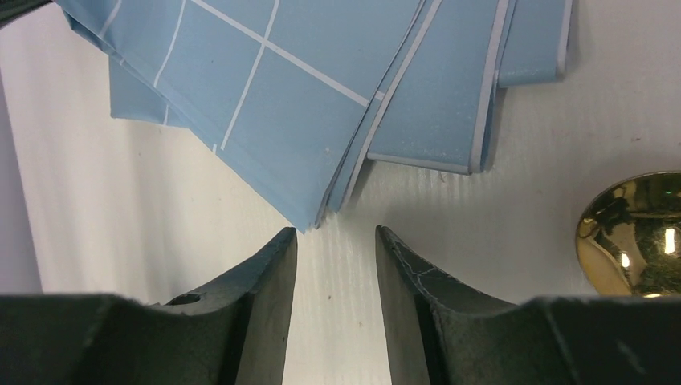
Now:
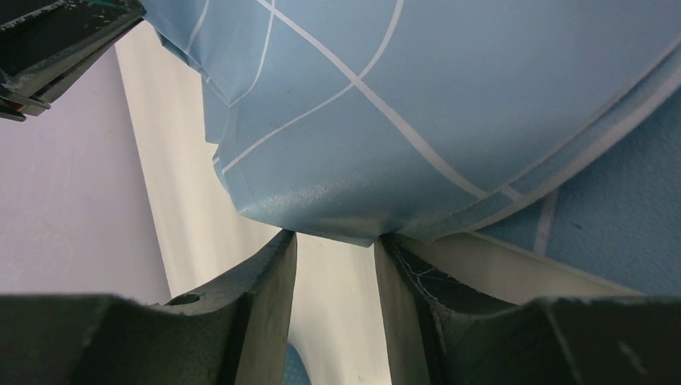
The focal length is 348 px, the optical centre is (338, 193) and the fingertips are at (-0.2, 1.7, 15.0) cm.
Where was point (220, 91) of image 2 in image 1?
[136, 70]
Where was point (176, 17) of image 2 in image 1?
[89, 4]
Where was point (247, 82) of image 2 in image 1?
[161, 58]
